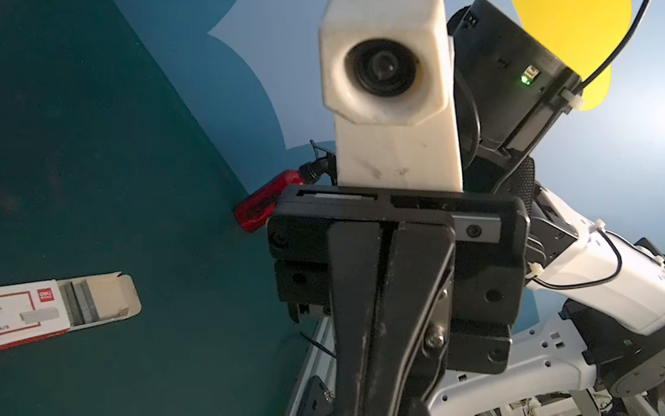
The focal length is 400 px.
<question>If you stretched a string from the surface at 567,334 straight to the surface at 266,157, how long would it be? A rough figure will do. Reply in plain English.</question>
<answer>From the surface at 567,334 to the surface at 266,157 it is 49 cm.</answer>
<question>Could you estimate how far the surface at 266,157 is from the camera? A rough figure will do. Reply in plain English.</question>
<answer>Seen from the camera, the surface at 266,157 lies at a depth of 68 cm.</answer>
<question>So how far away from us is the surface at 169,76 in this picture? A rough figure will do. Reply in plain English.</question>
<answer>The surface at 169,76 appears at a camera distance of 66 cm.</answer>
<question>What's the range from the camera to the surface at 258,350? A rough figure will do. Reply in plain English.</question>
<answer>The surface at 258,350 sits 51 cm from the camera.</answer>
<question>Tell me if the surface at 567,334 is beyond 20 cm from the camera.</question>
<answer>Yes.</answer>
